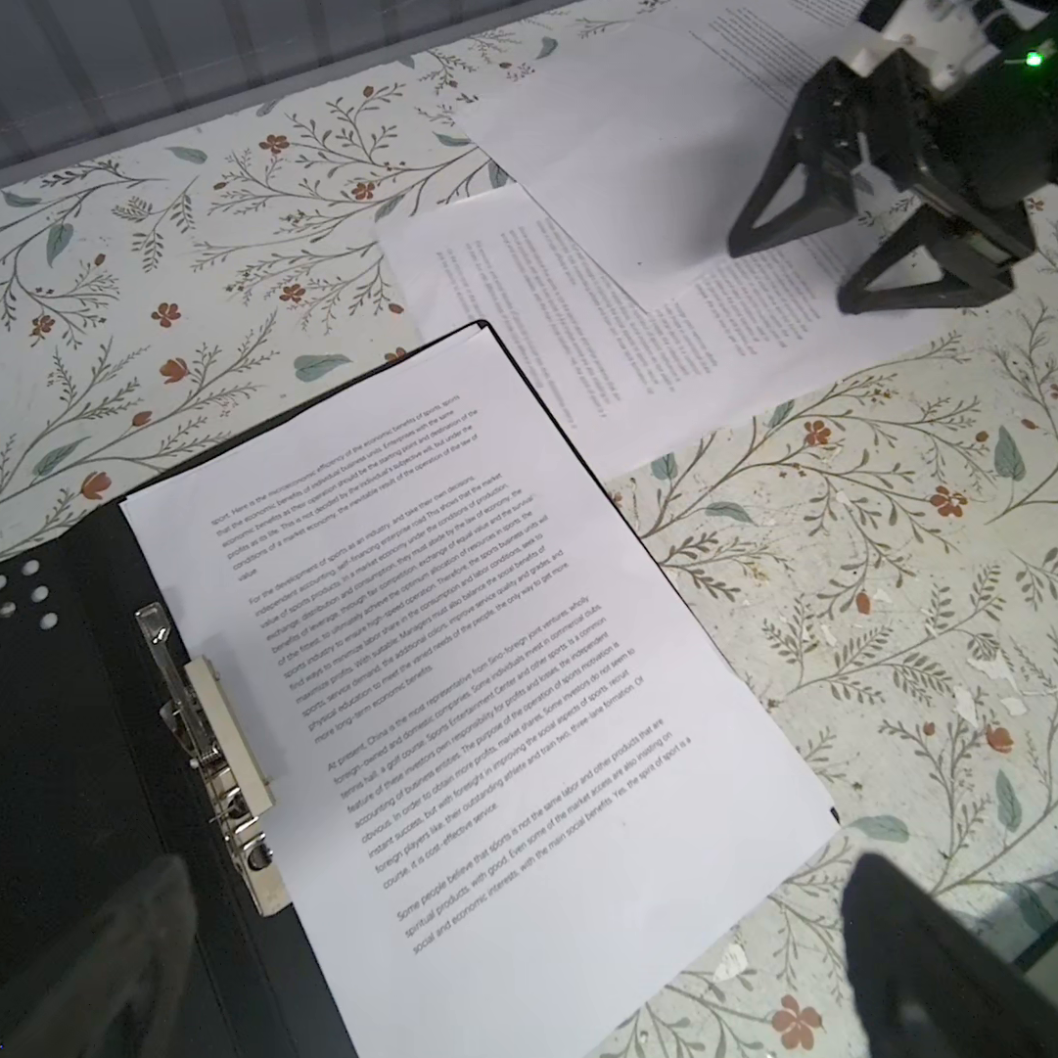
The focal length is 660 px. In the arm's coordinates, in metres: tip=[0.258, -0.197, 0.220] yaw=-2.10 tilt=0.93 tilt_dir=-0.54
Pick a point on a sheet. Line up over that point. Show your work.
Sheet: pixel (536, 775)
Spot straight below the gripper: (503, 881)
Offset right in the picture ≈ 0.014 m
Offset up in the picture ≈ 0.039 m
Picture right, in the arm's axes = (cos(yaw), sin(yaw)) = (cos(-2.10), sin(-2.10)) = (-0.505, -0.863)
Picture up, in the arm's axes = (-sin(yaw), cos(yaw)) = (0.863, -0.505)
Move = offset right * picture right + offset up * picture up = 0.014 * (-0.505, -0.863) + 0.039 * (0.863, -0.505) = (0.027, -0.032) m
New position = tip + move = (0.258, -0.197) + (0.027, -0.032) = (0.285, -0.229) m
Length of the move = sqrt(0.027^2 + (-0.032)^2) = 0.042 m
Lined up before moving (within 0.02 m)? 0.042 >= 0.02, so no
